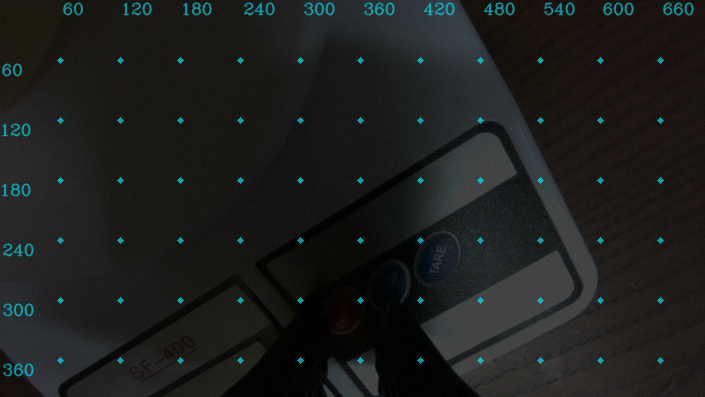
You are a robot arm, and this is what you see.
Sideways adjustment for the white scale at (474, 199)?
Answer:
My estimate is 30 mm right.
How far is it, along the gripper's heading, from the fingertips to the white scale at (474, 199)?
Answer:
Close to 7 mm.
